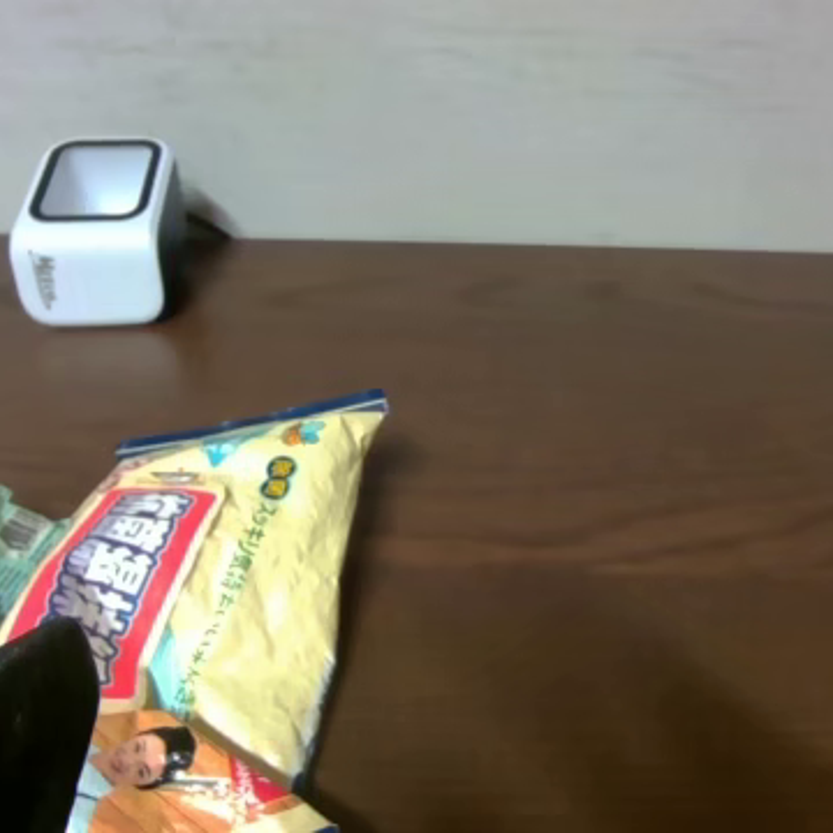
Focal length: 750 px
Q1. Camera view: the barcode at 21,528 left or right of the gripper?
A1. left

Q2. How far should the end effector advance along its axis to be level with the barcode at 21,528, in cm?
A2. 17.5 cm

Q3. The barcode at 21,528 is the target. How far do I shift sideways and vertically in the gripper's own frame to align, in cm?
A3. left by 17.6 cm; down by 9.2 cm

